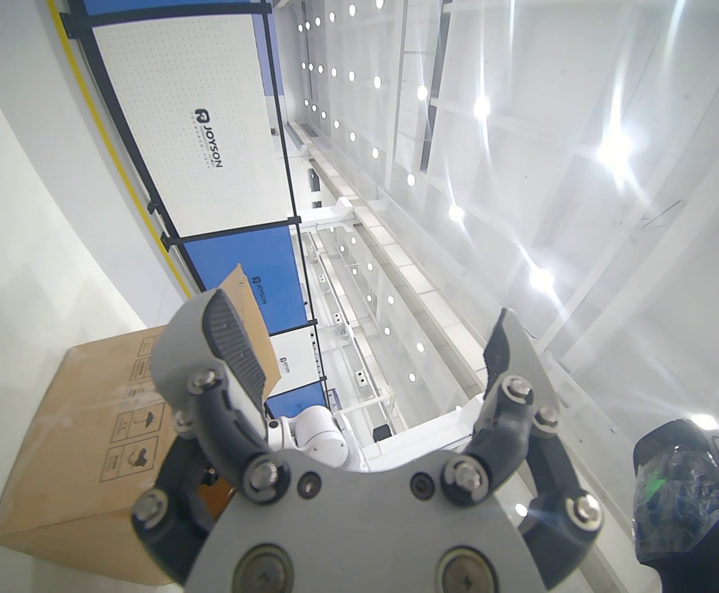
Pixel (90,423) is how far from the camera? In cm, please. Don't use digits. Twenty-six centimetres
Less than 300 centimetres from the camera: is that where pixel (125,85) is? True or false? True
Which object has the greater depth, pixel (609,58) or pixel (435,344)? Pixel (435,344)
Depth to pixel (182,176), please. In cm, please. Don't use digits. Two hundred two centimetres
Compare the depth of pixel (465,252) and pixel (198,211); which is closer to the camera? Pixel (198,211)
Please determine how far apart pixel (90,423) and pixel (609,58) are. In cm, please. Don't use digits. Six hundred seventy-three centimetres
